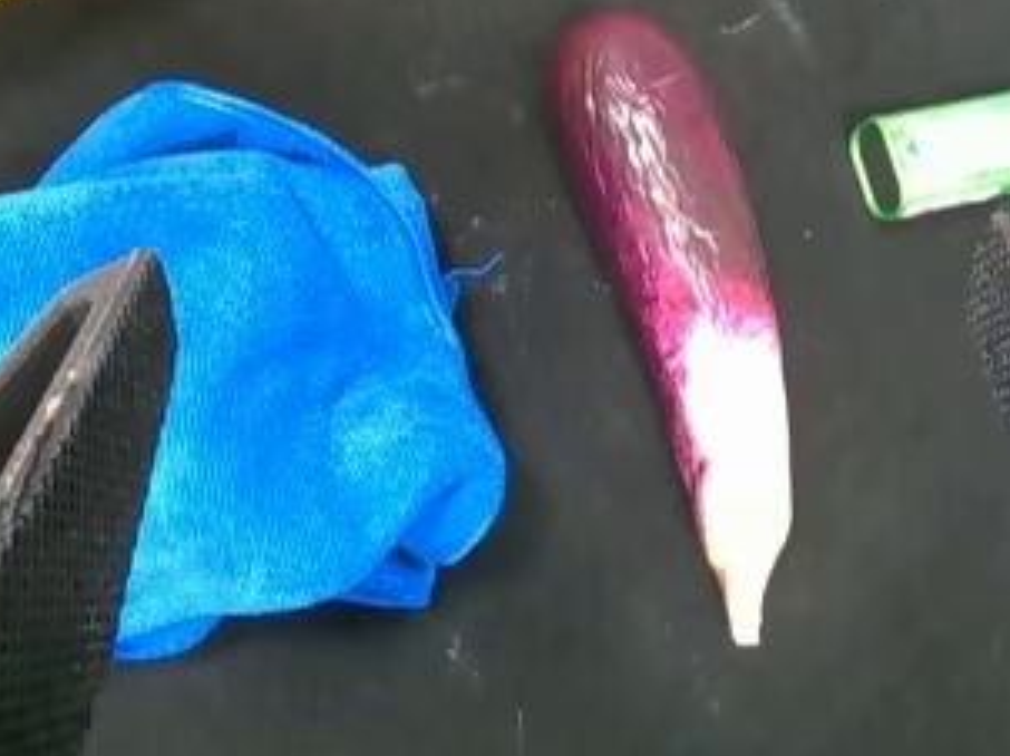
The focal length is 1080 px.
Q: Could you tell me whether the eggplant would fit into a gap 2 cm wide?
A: No.
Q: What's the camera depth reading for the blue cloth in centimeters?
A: About 23.8 cm.
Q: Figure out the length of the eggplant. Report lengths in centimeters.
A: About 15.0 cm.
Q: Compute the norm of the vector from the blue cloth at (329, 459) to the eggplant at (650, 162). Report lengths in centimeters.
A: About 11.4 cm.
